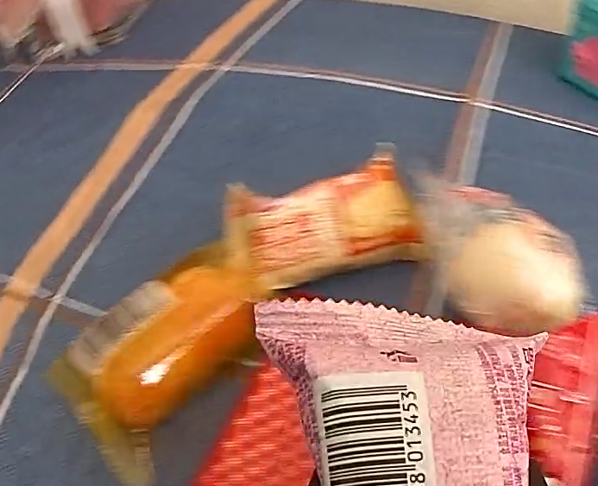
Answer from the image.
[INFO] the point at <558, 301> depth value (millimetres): 190
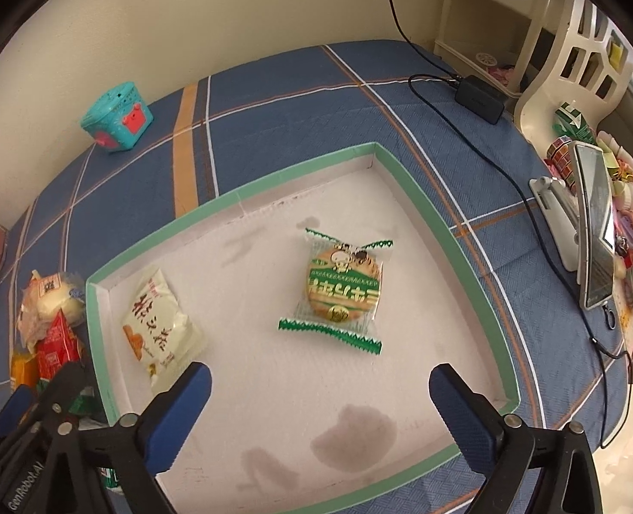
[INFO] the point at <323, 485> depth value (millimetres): 132
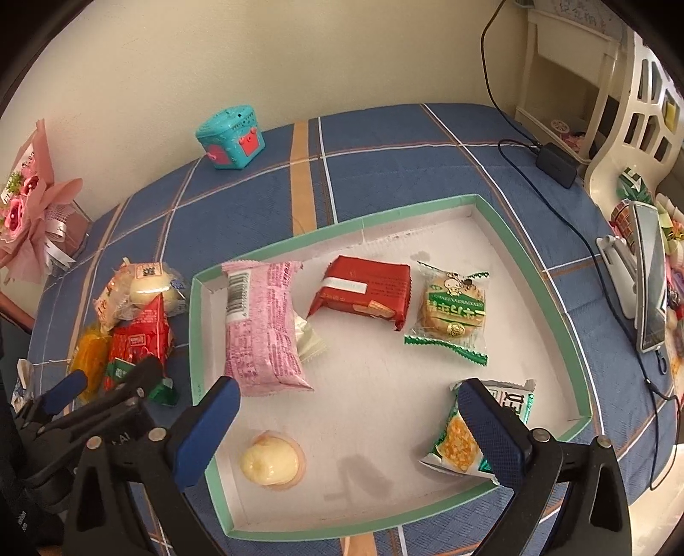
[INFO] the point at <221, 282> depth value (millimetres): 234
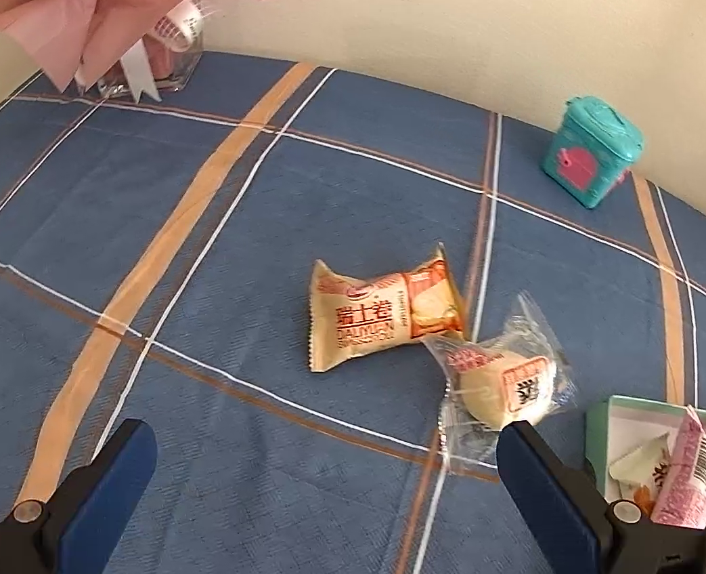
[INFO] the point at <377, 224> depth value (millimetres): 313
